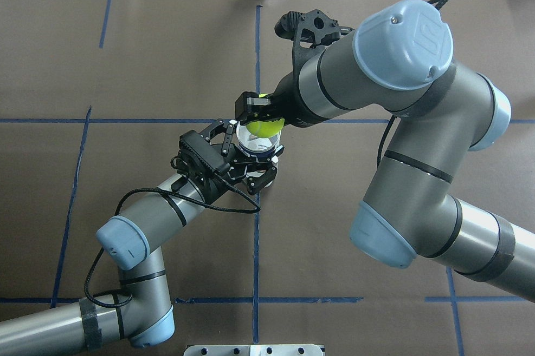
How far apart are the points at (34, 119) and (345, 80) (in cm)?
81.5
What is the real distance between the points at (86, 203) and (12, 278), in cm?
19.9
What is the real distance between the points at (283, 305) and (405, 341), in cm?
24.4
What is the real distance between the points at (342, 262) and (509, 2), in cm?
85.2
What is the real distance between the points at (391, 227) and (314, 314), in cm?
43.0
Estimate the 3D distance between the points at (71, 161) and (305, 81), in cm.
65.2
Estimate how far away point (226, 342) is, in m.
0.727
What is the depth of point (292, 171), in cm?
85.3
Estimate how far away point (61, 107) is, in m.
0.903
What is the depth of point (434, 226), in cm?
38.7
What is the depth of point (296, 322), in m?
0.741
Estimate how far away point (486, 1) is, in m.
1.030
